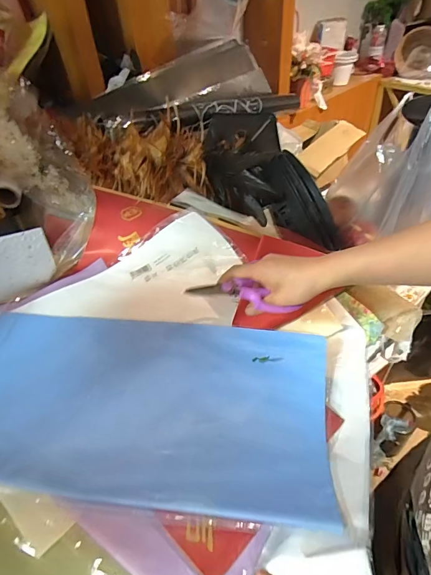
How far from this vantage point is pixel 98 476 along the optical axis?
1.413 ft

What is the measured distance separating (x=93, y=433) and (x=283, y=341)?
11.76 inches

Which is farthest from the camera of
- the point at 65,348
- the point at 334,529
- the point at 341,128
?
the point at 341,128

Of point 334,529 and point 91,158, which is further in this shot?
point 91,158

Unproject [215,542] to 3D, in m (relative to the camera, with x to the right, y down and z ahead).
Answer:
(0.000, 0.282, 0.402)

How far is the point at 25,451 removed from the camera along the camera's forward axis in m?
0.453

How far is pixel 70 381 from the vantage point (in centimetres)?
52.8

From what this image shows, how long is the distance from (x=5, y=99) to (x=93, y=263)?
1.092 feet

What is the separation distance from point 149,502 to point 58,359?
25.5cm

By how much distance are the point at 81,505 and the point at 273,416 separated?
0.259 meters

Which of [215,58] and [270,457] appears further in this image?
[215,58]

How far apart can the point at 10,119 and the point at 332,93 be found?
142.3 centimetres

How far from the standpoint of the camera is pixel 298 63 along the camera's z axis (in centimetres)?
131.4

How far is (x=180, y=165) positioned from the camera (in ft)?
1.968

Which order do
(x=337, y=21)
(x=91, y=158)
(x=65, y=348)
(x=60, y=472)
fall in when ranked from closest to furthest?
(x=60, y=472) → (x=65, y=348) → (x=91, y=158) → (x=337, y=21)

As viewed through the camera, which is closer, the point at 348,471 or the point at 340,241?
the point at 348,471

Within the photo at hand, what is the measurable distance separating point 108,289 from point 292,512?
1.458 feet

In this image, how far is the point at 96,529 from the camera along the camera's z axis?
404 millimetres

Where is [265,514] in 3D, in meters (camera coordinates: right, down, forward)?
(0.055, 0.249, 0.400)

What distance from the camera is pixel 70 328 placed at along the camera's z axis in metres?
0.585

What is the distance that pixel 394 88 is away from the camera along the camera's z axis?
1726mm

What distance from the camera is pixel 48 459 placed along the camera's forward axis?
44.5cm

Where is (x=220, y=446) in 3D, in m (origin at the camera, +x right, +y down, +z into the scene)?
(0.006, 0.206, 0.472)
